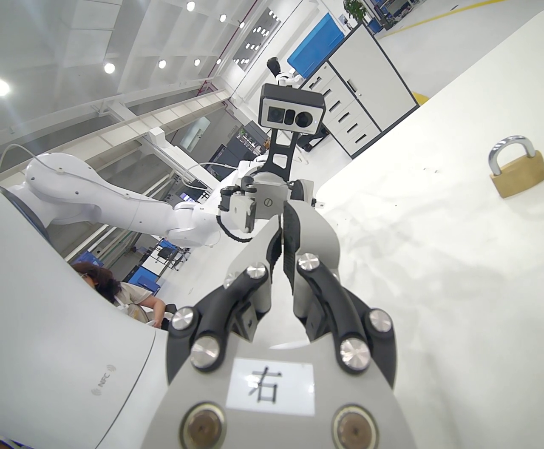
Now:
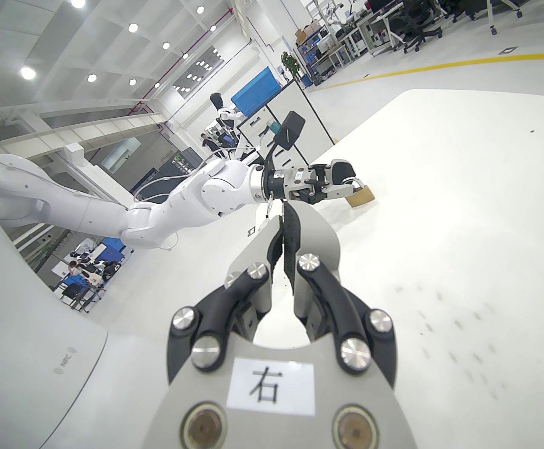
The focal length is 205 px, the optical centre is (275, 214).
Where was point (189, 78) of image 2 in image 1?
[248, 48]
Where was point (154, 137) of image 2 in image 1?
[221, 115]
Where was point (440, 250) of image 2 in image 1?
out of view
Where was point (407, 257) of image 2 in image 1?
out of view
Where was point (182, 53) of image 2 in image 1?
[238, 22]
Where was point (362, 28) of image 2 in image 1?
out of view
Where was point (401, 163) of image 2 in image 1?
out of view
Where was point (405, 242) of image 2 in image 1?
out of view
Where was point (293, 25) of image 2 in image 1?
out of view
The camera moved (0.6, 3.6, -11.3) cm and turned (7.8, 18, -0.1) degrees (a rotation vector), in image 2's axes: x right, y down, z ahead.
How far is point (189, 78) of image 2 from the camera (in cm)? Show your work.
In image 1: (248, 48)
Lens distortion: too large to triangulate
Depth by eye ≈ 578.3 cm
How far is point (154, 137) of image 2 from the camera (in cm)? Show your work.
In image 1: (221, 115)
Lens distortion: small
Corrected for the turn = (221, 115) rotated by (-7.8, -18, 0.1) degrees = (149, 136)
Parallax in x = 149 - 154 = -5 px, too small to triangulate
Depth by eye ≈ 569.0 cm
